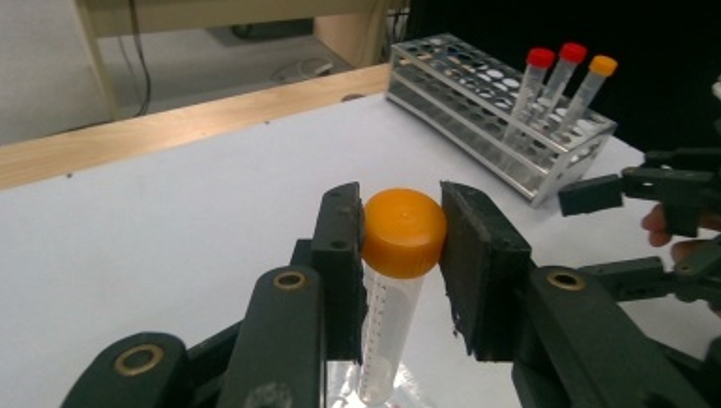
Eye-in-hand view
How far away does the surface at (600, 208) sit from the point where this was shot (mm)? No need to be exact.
The distance from the camera to the surface at (600, 208) is 291 mm.
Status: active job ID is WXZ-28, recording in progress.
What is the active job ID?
WXZ-28
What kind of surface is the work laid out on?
It is a table with a white top or covering and a light wooden edge.
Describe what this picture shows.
A dark gripper has its jaws around the orange cap of a clear tube above a white tabletop, with a metal rack of capped tubes behind it.
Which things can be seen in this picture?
A capped plastic tube between dark gripper jaws, a metal rack holding three capped tubes, part of a second dark gripper, and some fingers are in view.
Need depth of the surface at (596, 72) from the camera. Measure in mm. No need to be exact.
The surface at (596, 72) sits 395 mm from the camera.
